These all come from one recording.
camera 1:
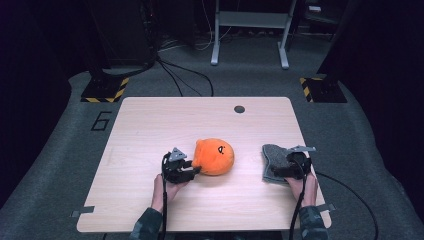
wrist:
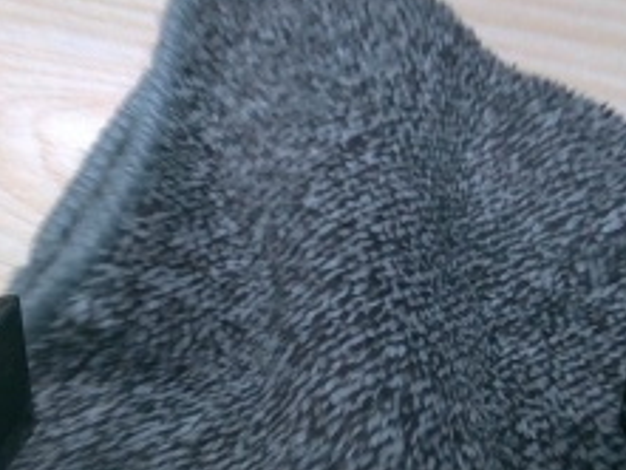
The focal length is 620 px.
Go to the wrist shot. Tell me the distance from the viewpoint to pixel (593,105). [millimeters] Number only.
115

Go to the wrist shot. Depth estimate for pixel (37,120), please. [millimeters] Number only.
154

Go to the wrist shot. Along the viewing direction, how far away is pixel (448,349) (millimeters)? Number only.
91

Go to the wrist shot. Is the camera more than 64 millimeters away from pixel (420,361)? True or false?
True.

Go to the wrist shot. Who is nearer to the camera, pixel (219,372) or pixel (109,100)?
pixel (219,372)

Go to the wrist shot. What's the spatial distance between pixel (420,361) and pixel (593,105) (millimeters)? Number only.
58

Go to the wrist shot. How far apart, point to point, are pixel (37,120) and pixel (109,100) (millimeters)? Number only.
19

